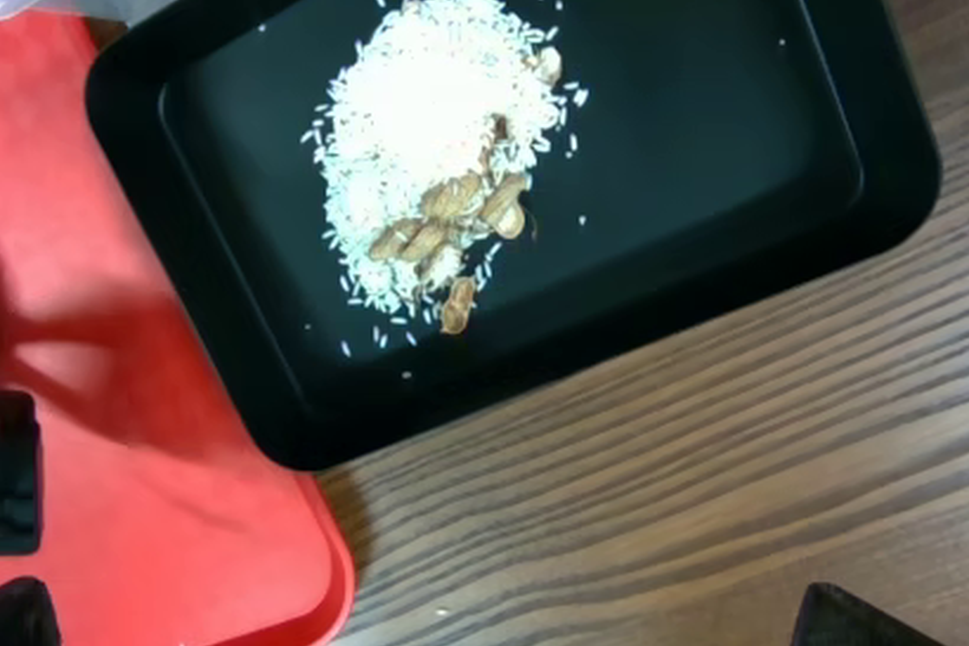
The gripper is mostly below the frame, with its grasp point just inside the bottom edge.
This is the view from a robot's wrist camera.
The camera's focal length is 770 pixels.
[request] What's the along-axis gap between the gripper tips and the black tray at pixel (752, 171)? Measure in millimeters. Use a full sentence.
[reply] Measured along the approach axis, the fingertips are short of the black tray by 220 millimeters.
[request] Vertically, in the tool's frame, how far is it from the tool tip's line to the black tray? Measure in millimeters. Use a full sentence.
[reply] The up/down offset of the black tray from the tool axis, in the gripper frame, is 8 millimeters up.
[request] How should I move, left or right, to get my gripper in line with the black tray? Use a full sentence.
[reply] In the photo, the black tray is found to the right of the gripper.
